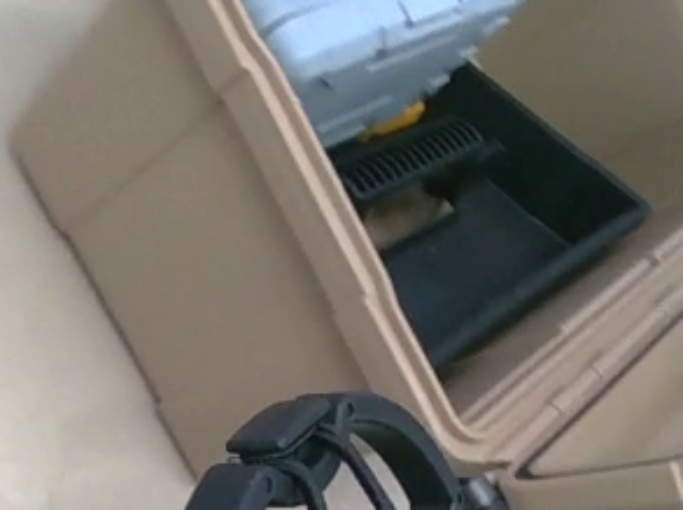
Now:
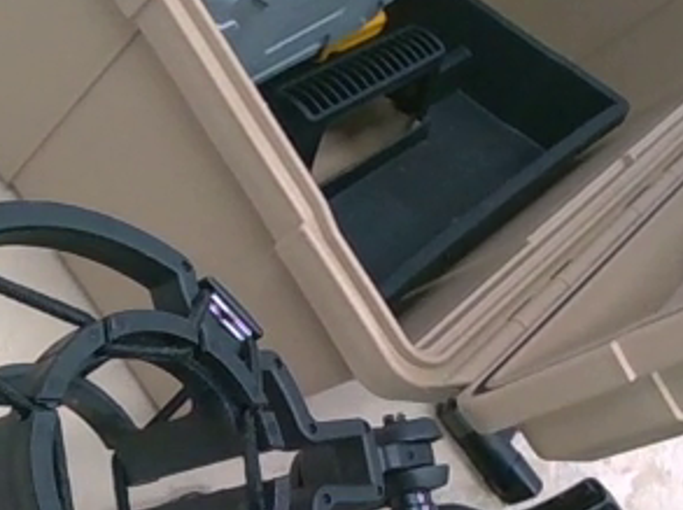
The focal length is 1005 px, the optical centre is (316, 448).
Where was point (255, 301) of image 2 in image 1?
[304, 365]
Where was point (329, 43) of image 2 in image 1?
[373, 126]
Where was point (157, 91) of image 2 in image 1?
[231, 160]
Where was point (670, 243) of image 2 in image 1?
out of view
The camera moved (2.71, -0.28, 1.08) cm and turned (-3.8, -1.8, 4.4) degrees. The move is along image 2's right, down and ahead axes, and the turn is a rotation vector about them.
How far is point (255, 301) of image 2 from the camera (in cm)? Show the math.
Same point in image 1: (304, 365)
Lens distortion: small
With the camera's turn undone = (304, 365) rotated by (3.8, 1.8, -4.4) degrees = (327, 297)
Shift in x = 327 - 255 = 72 px
Pixels from centre = 327 - 316 = 11 px
Depth = (focal length · move right - pixels from centre · move ahead) / shift = (1005 · 2.71 - 11 · 1.08) / 72 = (2723.55 - 11.88) / 72 = 2711.67 / 72 = 37.7 cm
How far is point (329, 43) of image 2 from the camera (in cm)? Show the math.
Same point in image 1: (373, 126)
Lens distortion: small
With the camera's turn undone = (373, 126) rotated by (3.8, 1.8, -4.4) degrees = (378, 45)
Shift in x = 378 - 329 = 49 px
Pixels from centre = 378 - 316 = 62 px
Depth = (focal length · move right - pixels from centre · move ahead) / shift = (1005 · 2.71 - 62 · 1.08) / 49 = (2723.55 - 66.96) / 49 = 2656.59 / 49 = 54.2 cm
